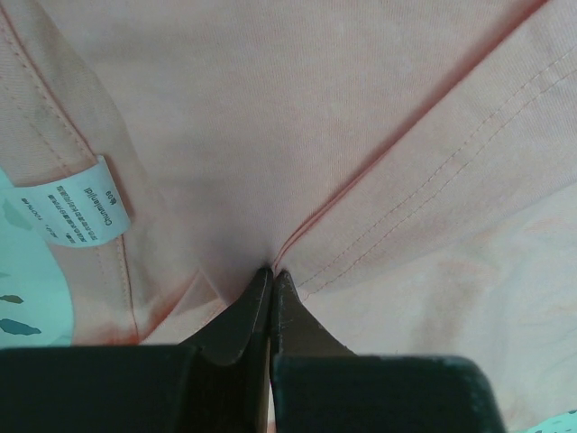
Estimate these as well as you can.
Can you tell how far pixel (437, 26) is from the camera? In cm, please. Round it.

Looks like 10 centimeters.

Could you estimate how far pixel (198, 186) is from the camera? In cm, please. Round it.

The depth is 12 centimeters.

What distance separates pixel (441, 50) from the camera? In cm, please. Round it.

11 centimeters from the camera.

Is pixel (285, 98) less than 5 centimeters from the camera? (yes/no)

No

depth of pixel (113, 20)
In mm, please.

It's 88 millimeters away.

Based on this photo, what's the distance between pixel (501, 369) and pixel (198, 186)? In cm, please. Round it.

About 21 centimeters, straight-line.

